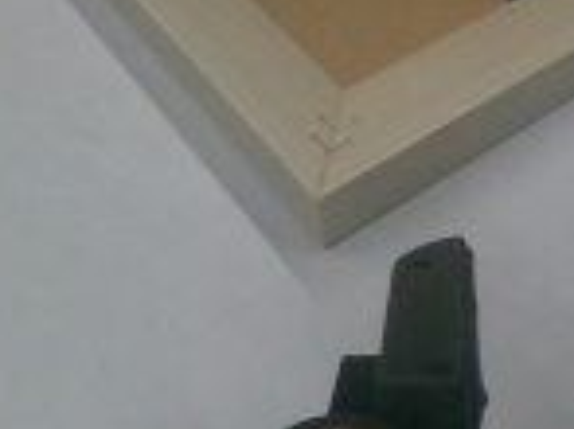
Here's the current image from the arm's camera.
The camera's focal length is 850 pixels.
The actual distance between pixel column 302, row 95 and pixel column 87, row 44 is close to 2.8 inches.
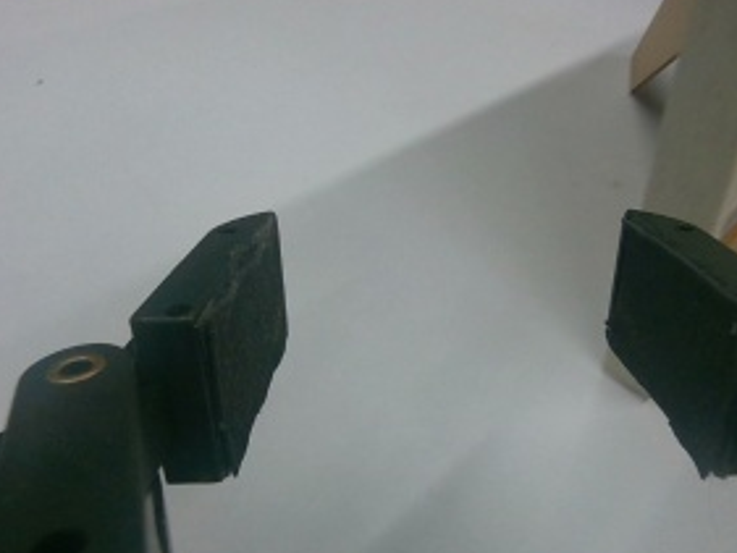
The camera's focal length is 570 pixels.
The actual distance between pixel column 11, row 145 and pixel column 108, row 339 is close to 4.4 inches.
